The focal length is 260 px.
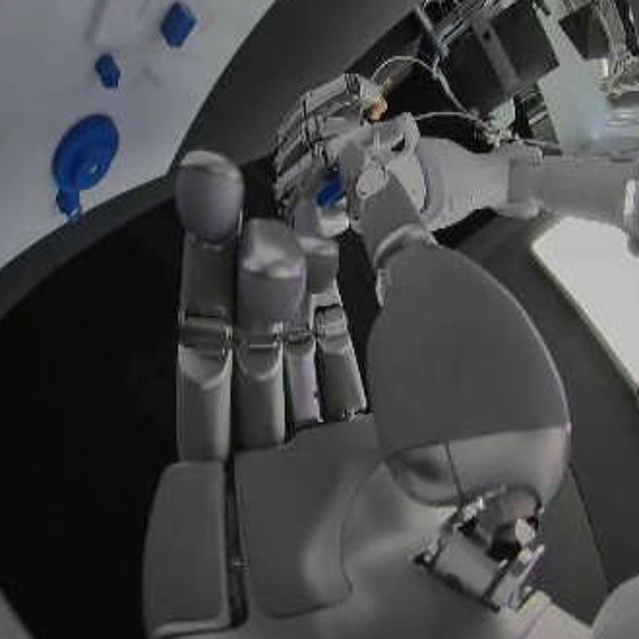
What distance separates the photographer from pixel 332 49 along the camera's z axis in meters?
0.383

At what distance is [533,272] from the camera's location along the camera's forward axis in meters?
1.673

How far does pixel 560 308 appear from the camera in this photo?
1.383 m

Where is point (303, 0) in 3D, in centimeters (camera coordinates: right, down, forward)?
(-3.4, -28.5, 20.5)

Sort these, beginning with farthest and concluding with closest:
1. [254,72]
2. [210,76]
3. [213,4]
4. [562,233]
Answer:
[562,233] > [254,72] > [210,76] > [213,4]

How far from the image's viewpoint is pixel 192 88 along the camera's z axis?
0.210m

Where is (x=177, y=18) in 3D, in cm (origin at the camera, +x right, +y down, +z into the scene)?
(-10.1, -14.5, 10.9)

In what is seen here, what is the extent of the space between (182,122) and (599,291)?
88.41 inches

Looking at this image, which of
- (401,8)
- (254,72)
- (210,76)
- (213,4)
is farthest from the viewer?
(401,8)

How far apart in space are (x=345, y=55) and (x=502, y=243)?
234.0 centimetres

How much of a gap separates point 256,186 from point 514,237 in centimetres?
229.4

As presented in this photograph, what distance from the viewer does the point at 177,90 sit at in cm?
19.4

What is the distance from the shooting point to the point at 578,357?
1177 mm

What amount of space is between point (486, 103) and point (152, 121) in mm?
1226

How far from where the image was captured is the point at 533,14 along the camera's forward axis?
1.608 feet

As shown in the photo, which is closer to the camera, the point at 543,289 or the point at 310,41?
the point at 310,41

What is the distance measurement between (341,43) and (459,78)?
0.846 meters

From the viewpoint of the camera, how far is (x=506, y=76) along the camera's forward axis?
66.8 cm

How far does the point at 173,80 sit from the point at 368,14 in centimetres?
38.3

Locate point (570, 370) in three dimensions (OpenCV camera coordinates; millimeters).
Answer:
(1616, 359, 1199)

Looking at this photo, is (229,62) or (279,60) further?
(279,60)

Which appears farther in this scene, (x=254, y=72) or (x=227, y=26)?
(x=254, y=72)

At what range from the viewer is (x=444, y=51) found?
782 mm
